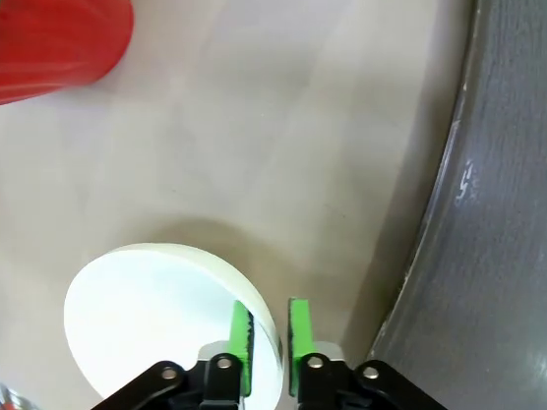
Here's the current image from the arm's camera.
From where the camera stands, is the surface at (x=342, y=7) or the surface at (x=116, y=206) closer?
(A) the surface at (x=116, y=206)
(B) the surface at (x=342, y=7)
(B) the surface at (x=342, y=7)

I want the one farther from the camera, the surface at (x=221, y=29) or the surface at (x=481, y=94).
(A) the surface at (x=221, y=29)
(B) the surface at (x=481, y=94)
(A) the surface at (x=221, y=29)

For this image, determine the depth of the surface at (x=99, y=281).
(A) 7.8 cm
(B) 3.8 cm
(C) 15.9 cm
(C) 15.9 cm

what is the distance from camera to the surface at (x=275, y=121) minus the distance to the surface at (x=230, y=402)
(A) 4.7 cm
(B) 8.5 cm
(B) 8.5 cm

